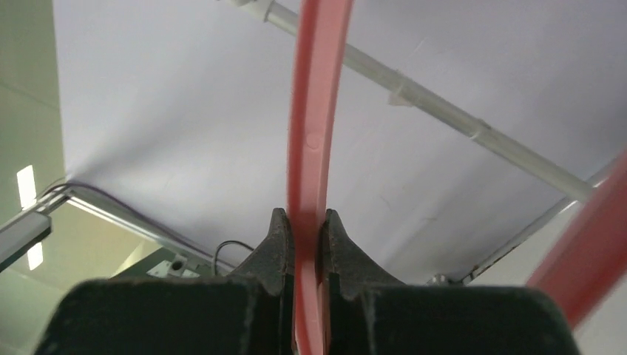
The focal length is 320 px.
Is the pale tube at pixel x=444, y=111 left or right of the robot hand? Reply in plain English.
With respect to the fingers, the pale tube at pixel x=444, y=111 is located on the right.
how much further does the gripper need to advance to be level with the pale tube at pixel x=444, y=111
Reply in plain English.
The remaining forward travel before the fingers are even with the pale tube at pixel x=444, y=111 is 18.9 cm.
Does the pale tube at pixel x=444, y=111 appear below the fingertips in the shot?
No.
